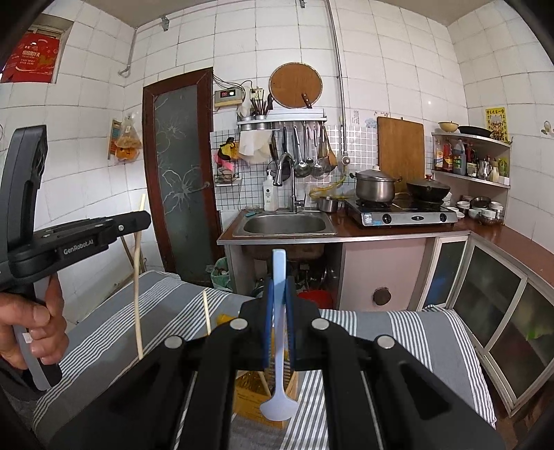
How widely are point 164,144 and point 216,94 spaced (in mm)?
581

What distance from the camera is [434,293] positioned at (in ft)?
3.57

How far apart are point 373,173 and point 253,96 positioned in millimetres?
937

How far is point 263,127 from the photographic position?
128.6 centimetres

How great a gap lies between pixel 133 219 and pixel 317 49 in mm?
1688

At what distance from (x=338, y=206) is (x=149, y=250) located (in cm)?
167.3

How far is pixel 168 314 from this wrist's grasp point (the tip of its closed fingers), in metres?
0.50

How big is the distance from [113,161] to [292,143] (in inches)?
57.64

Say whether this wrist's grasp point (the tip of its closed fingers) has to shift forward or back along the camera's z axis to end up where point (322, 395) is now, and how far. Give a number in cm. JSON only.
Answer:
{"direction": "forward", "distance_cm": 15.4}

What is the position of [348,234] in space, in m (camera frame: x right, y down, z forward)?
(0.349, 0.031, 1.004)

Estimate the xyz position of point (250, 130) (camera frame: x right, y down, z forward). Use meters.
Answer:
(-0.170, -0.624, 1.260)

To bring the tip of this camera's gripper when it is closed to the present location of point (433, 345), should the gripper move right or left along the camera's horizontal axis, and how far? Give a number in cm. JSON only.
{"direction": "right", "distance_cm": 35.0}

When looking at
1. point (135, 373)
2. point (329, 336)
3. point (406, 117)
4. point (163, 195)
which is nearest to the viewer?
point (135, 373)

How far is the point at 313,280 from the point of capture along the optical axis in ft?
4.78

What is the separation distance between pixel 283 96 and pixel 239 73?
1.271 ft

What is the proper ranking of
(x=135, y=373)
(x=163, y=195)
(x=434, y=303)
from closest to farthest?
(x=135, y=373)
(x=434, y=303)
(x=163, y=195)

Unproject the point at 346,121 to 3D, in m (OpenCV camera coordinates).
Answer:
(0.484, -0.747, 1.309)

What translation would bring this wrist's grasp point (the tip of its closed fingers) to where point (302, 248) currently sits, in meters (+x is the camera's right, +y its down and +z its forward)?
(0.128, 0.072, 0.969)

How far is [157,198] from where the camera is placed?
158.3 cm

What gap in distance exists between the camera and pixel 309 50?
114.9 centimetres

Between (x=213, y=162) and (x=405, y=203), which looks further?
(x=213, y=162)

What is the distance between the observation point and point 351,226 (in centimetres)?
109.5

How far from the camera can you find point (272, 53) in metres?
1.17

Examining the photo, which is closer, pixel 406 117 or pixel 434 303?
pixel 434 303

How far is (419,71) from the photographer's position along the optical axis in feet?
3.65

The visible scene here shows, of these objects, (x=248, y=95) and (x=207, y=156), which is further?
(x=207, y=156)

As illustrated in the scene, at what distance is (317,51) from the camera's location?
114.9 centimetres
